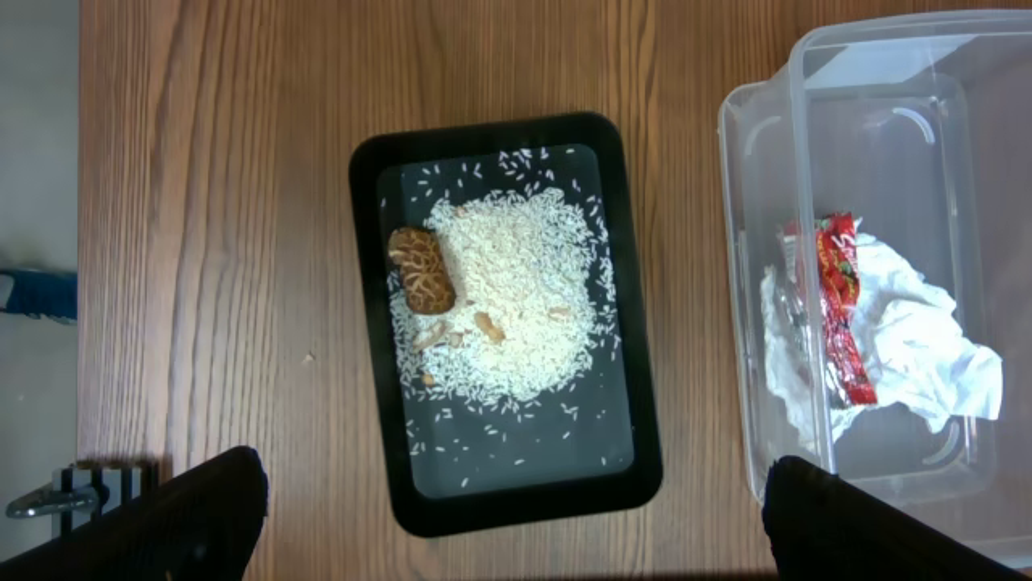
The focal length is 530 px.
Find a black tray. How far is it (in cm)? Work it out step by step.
Position in the image: (647, 468)
Opposite edges: (480, 124), (531, 521)
Size in the image = sqrt((531 - 480)**2 + (521 - 124)**2) = 400 px
True size ~ 29.4 cm
Distance = focal length * true size / size in the image = 530 * 29.4 / 400 = 39.0 cm
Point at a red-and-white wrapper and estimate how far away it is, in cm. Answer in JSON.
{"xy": [840, 307], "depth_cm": 36.5}
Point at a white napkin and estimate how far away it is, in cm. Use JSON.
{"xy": [911, 349], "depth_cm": 38.1}
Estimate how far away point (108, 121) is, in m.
0.380
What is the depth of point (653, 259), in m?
0.401
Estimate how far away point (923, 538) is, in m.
0.065
